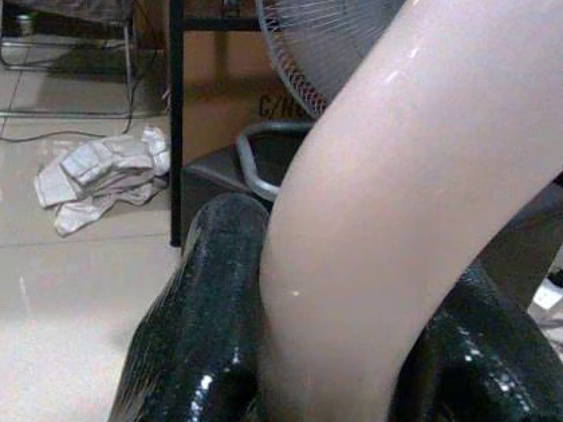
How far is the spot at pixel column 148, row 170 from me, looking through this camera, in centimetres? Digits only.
117.3
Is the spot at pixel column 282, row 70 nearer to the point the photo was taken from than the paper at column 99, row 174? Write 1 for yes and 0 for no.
1
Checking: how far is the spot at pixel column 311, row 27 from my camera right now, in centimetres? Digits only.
64.4
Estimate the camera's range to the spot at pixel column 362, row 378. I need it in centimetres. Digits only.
6.3
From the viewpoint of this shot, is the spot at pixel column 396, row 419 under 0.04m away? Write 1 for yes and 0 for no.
0
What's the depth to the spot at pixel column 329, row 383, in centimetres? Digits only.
6.3
